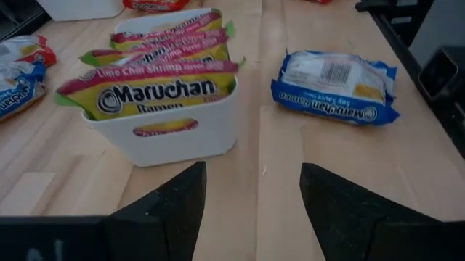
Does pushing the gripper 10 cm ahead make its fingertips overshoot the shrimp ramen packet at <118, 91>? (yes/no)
Yes
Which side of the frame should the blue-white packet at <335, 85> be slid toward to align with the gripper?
Left
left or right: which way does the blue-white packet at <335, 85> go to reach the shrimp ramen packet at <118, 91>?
Left
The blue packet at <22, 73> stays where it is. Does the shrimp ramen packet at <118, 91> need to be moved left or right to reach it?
Left
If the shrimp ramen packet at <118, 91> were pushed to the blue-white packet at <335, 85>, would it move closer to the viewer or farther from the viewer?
Farther
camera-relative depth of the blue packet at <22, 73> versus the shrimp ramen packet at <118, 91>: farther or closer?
Farther
